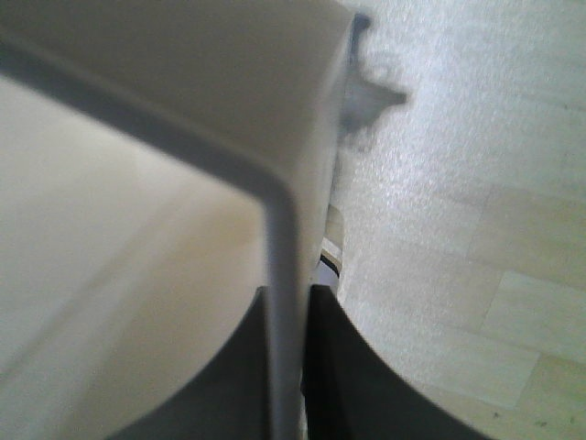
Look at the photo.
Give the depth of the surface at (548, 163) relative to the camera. It's about 65 cm away.
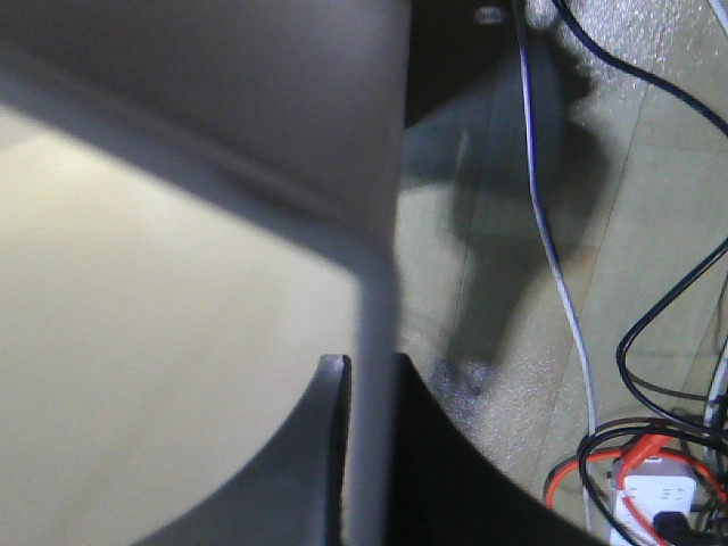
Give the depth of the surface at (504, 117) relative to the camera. It's about 51 cm away.
